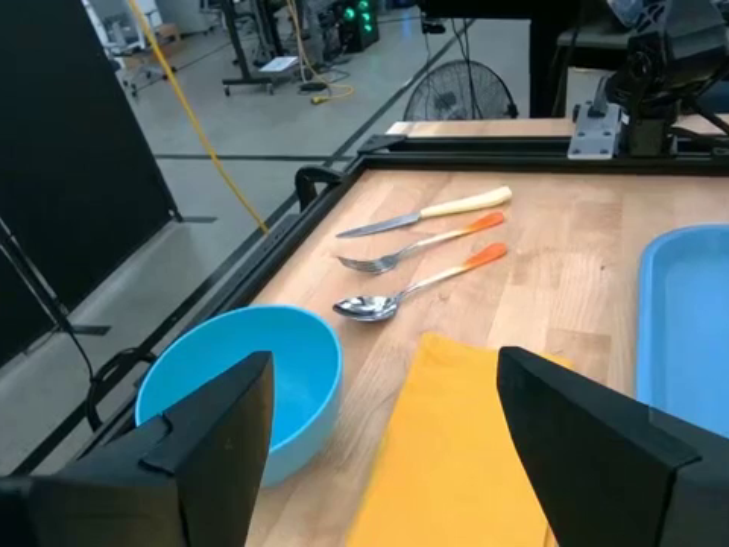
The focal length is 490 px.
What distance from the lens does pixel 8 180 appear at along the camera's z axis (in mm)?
1780

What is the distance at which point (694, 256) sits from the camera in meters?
0.46

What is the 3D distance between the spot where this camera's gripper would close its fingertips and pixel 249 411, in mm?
35

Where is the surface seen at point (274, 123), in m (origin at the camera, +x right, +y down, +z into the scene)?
(-0.656, -1.079, 3.521)

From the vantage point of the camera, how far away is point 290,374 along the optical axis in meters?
0.40

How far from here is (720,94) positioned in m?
0.83

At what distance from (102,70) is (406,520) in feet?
8.05

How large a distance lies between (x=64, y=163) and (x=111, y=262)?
1.544ft

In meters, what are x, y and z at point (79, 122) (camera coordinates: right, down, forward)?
(-1.233, -0.654, 2.049)

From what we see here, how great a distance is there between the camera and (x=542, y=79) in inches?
39.44

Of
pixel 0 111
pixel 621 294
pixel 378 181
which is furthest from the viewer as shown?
pixel 0 111

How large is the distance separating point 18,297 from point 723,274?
215.8 cm

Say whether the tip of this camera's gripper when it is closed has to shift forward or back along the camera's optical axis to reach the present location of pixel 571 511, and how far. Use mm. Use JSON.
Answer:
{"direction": "back", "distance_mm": 29}

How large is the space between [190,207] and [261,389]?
9.178ft

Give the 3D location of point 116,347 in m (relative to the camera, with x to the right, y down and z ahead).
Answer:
(-0.947, 0.281, 1.811)

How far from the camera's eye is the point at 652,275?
0.43 meters

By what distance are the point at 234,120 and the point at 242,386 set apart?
3.99 meters

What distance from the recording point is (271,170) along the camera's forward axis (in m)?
2.86

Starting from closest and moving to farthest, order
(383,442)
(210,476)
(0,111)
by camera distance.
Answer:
(210,476) < (383,442) < (0,111)

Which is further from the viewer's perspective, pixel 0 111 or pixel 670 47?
pixel 0 111

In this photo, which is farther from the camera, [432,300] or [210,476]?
[432,300]

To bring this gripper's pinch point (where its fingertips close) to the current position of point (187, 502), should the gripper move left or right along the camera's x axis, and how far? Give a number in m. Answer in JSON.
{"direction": "left", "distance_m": 0.026}

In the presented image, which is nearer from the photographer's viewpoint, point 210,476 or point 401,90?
point 210,476

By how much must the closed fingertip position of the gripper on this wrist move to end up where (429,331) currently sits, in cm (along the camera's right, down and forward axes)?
(5.4, 3.3, 34.1)

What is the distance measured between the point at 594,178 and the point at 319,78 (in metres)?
3.96

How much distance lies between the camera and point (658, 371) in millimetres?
372

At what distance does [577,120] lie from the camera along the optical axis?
68.6 centimetres
